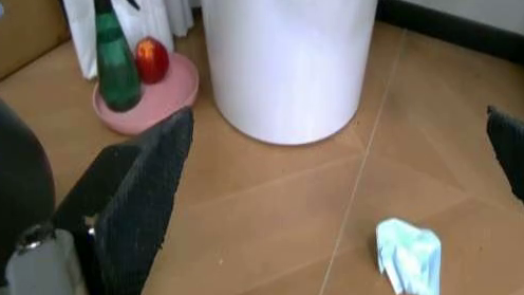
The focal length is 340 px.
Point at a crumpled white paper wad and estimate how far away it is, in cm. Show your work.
Pixel: (410, 260)
Endpoints: (378, 266), (441, 266)
Span in pixels = 441 − 378 = 63 px
Physical span ≈ 9.6 cm
Depth = focal length × physical span ÷ span in pixels = 340 × 9.6 ÷ 63 = 51.8 cm
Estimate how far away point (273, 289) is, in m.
0.495
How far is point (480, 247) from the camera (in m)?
0.555
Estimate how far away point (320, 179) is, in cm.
62.8
